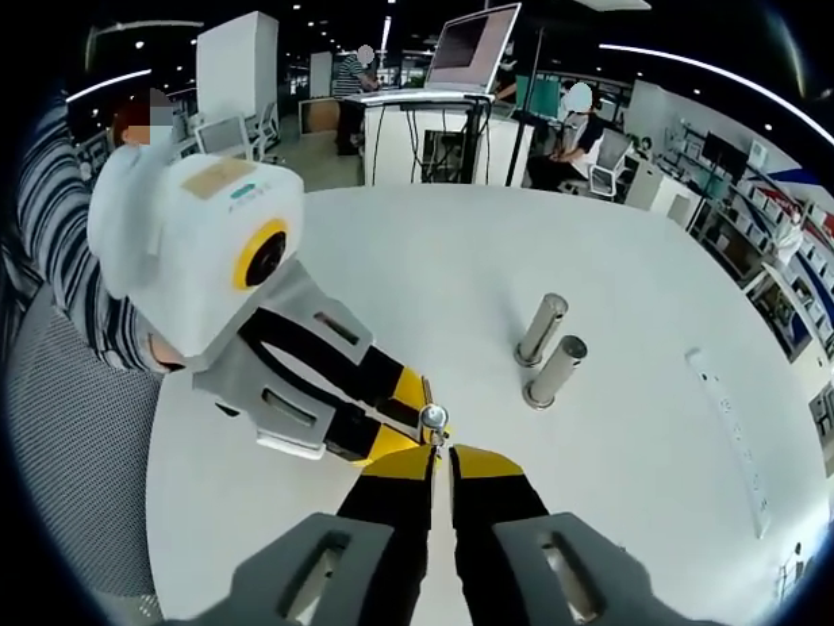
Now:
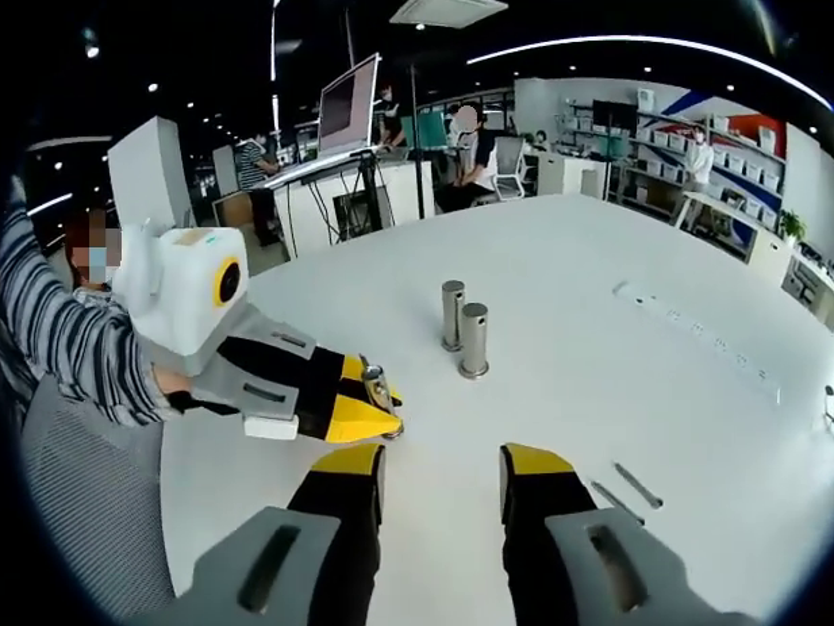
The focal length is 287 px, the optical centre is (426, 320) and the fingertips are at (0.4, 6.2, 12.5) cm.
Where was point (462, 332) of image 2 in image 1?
[546, 357]
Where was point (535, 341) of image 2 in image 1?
[605, 386]
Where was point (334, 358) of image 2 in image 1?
[390, 369]
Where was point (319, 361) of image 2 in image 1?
[370, 369]
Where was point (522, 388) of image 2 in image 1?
[578, 437]
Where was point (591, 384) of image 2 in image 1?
[637, 457]
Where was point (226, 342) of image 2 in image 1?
[253, 318]
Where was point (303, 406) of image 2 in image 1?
[336, 435]
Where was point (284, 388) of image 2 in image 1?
[317, 405]
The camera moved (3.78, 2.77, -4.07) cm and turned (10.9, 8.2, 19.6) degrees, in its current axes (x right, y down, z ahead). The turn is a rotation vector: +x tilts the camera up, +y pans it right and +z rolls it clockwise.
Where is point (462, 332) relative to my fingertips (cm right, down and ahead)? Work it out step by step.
In image 1: (546, 357)
Lens distortion: too large to triangulate
Estimated depth ≈ 22.1 cm
Right of the camera = (x − centre x) × depth / focal length = (462 − 426) × 22.1 / 287 = 2.8 cm
Down from the camera = (y − centre y) × depth / focal length = (332 − 320) × 22.1 / 287 = 0.9 cm
Offset = (right, down, depth) − fingertips = (2.8, 0.9, 22.1) − (0.4, 6.2, 12.5) = (2.4, -5.3, 9.6) cm
Between the fingers? no
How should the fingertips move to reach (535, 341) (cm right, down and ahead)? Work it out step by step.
In image 1: (605, 386)
Lens distortion: too large to triangulate
Estimated depth ≈ 26.7 cm
Right of the camera ≈ 10.8 cm
Down from the camera ≈ 2.1 cm
Offset = (right, down, depth) − fingertips = (10.8, 2.1, 26.7) − (0.4, 6.2, 12.5) = (10.4, -4.1, 14.2) cm
Between the fingers? no
